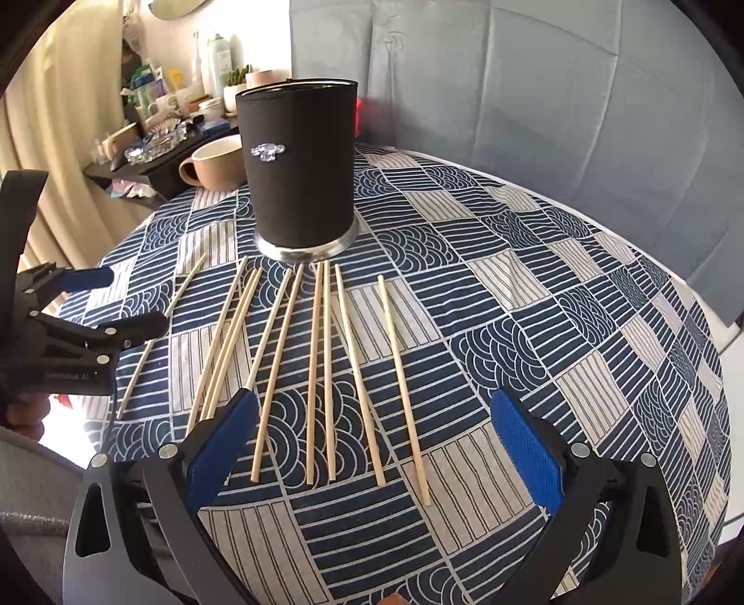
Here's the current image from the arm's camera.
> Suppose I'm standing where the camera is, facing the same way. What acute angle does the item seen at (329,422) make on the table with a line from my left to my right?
84 deg
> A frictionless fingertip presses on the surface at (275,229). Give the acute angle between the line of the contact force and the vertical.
90 deg
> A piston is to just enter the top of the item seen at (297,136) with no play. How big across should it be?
9.8 cm
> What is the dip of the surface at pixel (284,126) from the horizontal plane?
88 deg
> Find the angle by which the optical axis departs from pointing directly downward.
40 deg
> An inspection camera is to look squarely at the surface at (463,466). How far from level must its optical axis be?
90 deg
